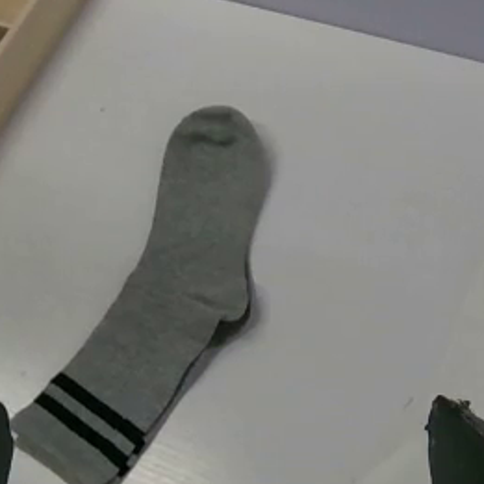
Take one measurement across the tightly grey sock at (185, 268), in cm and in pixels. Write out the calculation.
True span: about 29.2 cm
Edges: (66, 481), (258, 138)
Apparent span = sqrt((258 - 66)^2 + (481 - 138)^2) = 393 px
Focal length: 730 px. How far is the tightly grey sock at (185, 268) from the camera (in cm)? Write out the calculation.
Depth = focal length * true span / apparent span = 730 * 29.2 / 393 = 54.2 cm
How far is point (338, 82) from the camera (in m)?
0.597
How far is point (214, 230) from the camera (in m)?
0.548
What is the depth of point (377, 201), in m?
0.549
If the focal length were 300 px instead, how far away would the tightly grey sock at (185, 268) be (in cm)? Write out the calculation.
Depth = focal length * true span / apparent span = 300 * 29.2 / 393 = 22.3 cm
